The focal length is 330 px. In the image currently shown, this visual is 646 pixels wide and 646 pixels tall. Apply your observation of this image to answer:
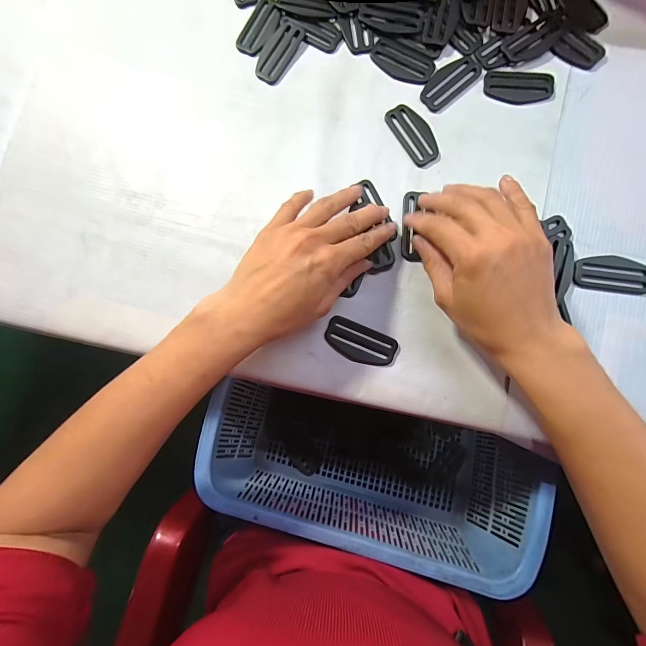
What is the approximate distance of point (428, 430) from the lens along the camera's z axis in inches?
17.28

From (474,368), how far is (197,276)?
0.815 feet

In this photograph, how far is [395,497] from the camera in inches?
16.49

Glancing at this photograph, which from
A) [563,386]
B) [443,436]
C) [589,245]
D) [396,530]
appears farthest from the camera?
[443,436]

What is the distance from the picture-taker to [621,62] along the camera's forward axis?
11.34 inches

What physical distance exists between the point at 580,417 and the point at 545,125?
252 mm

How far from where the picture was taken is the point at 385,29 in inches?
11.94

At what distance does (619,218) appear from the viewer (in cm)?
27.4

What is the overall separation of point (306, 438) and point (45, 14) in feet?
1.816

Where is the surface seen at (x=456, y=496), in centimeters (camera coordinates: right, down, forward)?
(16.9, 22.0, 41.4)

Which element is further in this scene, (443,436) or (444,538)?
(443,436)

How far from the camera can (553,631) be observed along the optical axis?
384mm

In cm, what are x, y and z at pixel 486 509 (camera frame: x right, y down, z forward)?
(19.0, 21.6, 38.0)

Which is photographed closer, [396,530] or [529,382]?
[529,382]

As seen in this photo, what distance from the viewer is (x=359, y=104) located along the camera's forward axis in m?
0.300

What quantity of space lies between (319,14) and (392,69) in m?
0.090

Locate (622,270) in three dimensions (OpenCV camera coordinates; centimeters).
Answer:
(24.6, -4.3, 26.9)

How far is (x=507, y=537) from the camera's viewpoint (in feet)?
1.119

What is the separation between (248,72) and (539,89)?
0.265 m

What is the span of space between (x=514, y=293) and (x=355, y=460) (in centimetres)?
31.6

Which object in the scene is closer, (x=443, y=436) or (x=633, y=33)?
(x=633, y=33)

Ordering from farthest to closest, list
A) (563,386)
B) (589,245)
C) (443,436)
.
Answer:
(443,436) > (589,245) > (563,386)

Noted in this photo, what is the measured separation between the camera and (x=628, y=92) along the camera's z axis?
0.286 meters
